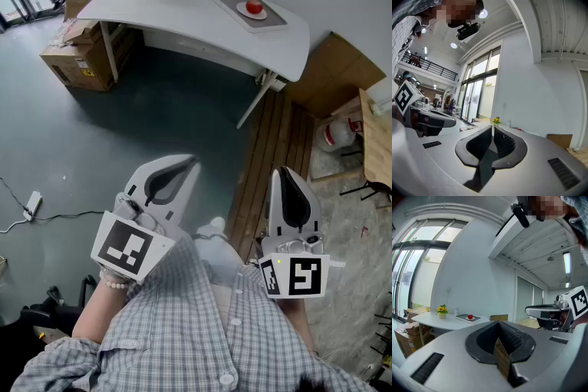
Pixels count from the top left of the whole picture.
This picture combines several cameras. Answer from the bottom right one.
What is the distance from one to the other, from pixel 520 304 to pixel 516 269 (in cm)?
142.9

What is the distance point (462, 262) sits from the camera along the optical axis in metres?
1.290

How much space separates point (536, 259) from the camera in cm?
139.1

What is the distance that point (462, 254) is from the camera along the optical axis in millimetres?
1285

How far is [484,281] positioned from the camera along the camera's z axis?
1475 mm

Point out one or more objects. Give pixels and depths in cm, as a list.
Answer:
- apple (470, 317): 89.9 cm

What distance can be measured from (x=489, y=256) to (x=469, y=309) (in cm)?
155.0

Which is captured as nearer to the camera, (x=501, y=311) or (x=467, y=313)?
(x=467, y=313)

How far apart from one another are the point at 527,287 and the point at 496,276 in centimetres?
182.0

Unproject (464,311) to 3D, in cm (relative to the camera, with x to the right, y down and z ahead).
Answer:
(-57.4, 40.3, 125.1)

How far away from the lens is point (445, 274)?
113.4cm

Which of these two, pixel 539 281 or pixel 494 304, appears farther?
pixel 539 281

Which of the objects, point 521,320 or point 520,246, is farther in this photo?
point 521,320

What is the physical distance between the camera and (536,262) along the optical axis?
1.540 metres

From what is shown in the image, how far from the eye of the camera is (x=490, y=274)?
154.2 centimetres

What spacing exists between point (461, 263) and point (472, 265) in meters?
0.277

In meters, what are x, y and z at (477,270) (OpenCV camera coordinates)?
(-0.335, -0.591, 1.416)

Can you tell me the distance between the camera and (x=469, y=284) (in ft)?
4.368
